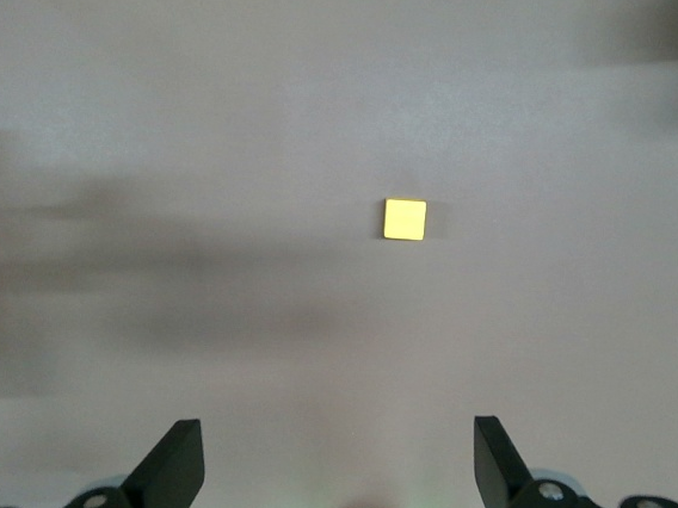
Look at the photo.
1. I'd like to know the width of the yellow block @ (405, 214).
Looks like 0.050 meters.
